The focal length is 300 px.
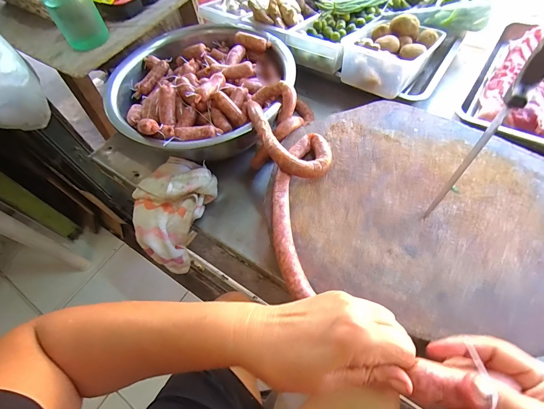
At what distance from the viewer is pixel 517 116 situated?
55.7 centimetres

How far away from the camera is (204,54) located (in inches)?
25.18

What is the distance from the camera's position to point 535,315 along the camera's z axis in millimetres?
354

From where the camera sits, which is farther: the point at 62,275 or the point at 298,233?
the point at 62,275

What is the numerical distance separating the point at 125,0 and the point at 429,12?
0.705 m

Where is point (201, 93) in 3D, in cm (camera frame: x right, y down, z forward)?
(-12.6, -20.0, 53.8)

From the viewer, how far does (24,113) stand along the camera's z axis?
678 millimetres

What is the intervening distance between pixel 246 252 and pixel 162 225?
15.6 cm

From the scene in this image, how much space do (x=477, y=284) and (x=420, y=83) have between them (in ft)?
1.700

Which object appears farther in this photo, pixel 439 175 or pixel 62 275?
pixel 62 275

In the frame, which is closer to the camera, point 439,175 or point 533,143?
point 439,175

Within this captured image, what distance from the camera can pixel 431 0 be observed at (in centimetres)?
73.7

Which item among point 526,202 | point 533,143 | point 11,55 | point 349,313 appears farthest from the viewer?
point 11,55

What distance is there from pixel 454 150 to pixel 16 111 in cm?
88.8

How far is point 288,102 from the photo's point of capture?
54.3 centimetres

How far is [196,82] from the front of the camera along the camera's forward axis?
0.586 metres

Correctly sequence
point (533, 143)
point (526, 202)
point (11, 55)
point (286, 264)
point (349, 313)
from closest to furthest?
point (349, 313)
point (286, 264)
point (526, 202)
point (533, 143)
point (11, 55)

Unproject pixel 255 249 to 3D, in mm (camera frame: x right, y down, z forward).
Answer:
(-30, 79, 531)

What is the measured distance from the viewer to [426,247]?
410 millimetres

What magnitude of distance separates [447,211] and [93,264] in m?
1.295

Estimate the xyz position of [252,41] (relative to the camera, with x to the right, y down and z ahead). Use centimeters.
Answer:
(-4.2, -34.9, 64.4)

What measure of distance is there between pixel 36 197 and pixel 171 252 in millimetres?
856

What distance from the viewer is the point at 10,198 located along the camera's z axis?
3.380ft
